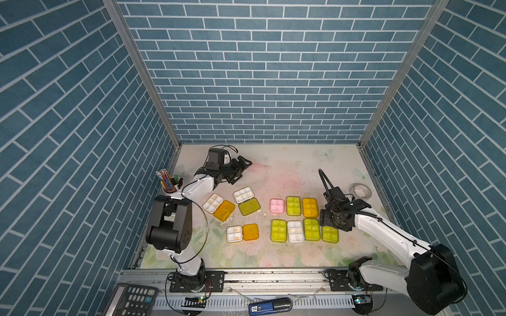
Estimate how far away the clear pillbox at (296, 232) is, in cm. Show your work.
Edges: (296, 220), (296, 244)
Real span ~ 10.5 cm
Apparent span = 244 - 220 = 24 px
Focal length ~ 190 px
Depth = focal length * real span / apparent span = 190 * 10.5 / 24 = 83.1 cm
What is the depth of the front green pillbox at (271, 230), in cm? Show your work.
Edges: (271, 220), (271, 241)
Real span ~ 8.9 cm
Apparent span = 241 - 220 = 21 px
Depth = focal length * real span / apparent span = 190 * 8.9 / 21 = 80.5 cm
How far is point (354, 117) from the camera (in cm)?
113.1
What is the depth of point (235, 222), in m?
0.913
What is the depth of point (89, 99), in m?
0.633
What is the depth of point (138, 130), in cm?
88.6
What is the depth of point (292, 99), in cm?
103.0
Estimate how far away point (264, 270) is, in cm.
78.8
